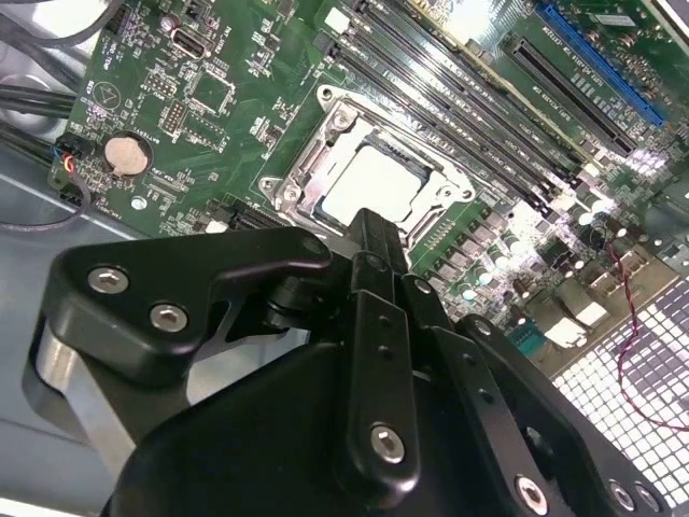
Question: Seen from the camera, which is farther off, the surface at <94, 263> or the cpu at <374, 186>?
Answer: the cpu at <374, 186>

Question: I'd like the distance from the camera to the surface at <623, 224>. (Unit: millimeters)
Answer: 257 millimetres

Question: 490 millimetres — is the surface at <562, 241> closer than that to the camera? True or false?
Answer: true

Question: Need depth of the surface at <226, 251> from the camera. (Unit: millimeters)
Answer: 93 millimetres

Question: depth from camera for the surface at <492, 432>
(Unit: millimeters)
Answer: 73 millimetres

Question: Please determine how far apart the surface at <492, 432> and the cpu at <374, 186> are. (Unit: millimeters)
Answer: 168 millimetres

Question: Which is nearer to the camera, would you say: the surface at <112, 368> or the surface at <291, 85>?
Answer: the surface at <112, 368>

